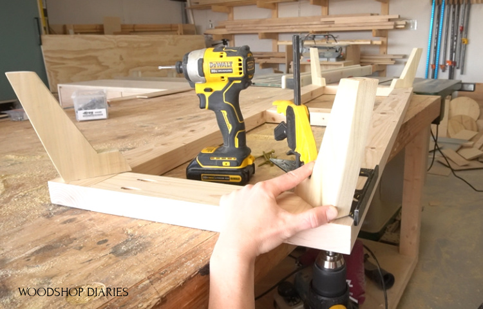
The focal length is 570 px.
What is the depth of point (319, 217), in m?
0.641
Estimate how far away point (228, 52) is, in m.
0.834
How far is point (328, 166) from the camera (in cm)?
66.0
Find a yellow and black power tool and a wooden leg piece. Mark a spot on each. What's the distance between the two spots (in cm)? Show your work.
Yellow and black power tool: pixel (224, 102), depth ~ 86.2 cm
Wooden leg piece: pixel (62, 132), depth ~ 77.8 cm
Offset across the image ~ 22.5 cm
Depth offset = 86.2 - 77.8 = 8.4 cm
Distance = sqrt(offset across the image**2 + depth offset**2) = sqrt(22.5**2 + 8.4**2) = 24.0 cm
